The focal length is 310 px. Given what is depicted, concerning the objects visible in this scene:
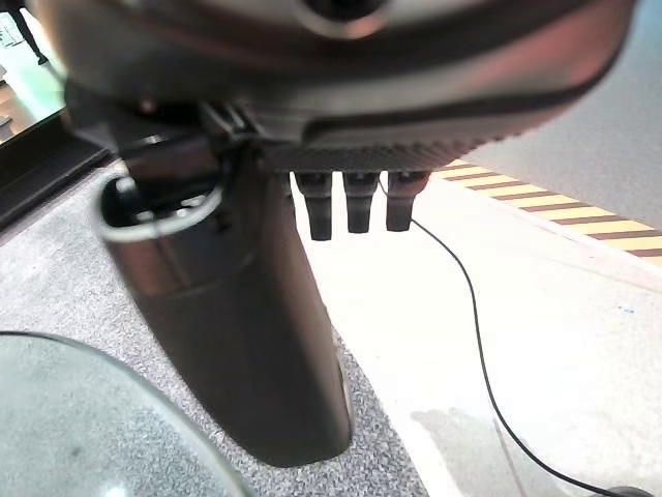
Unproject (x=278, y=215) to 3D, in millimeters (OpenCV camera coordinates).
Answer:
(-11, -9, 66)

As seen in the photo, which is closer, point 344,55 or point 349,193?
point 344,55

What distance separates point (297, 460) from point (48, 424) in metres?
0.648

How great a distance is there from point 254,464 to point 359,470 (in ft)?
0.433

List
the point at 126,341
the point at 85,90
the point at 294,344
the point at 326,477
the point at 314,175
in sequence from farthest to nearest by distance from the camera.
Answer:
the point at 126,341
the point at 326,477
the point at 314,175
the point at 294,344
the point at 85,90

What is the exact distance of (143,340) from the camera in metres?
0.589

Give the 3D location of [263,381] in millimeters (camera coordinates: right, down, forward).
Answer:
(-15, 29, 73)

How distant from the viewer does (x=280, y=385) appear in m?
0.076

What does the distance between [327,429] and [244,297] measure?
58 mm

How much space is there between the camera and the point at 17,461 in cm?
46.7

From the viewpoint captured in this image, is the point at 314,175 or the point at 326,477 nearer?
the point at 314,175

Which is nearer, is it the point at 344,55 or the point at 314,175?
the point at 344,55

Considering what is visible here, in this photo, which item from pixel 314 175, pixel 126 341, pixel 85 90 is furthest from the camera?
pixel 126 341

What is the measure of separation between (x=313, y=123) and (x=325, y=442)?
9.1 cm

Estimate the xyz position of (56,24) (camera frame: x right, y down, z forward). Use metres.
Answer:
(-0.032, -0.027, 0.036)

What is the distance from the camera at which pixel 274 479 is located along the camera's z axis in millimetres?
369

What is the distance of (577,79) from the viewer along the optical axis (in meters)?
0.051

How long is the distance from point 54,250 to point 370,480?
3.419 feet

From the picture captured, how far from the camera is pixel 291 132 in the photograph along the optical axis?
2.14 inches

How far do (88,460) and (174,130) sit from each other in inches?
23.69

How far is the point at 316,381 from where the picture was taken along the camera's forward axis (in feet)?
0.275

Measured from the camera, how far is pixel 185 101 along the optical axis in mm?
48

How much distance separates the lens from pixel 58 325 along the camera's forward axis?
677 millimetres
